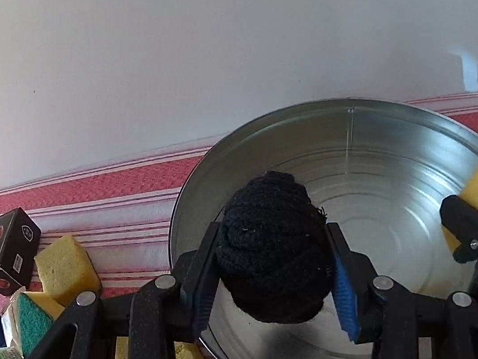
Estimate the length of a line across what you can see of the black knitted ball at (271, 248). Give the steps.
True size ≈ 4.2 cm
Endpoints: (216, 259), (327, 238)
Apparent size = √((327 - 216)² + (259 - 238)²) = 113 px
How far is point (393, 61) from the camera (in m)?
0.34
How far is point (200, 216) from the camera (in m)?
0.20
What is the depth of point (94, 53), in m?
0.26
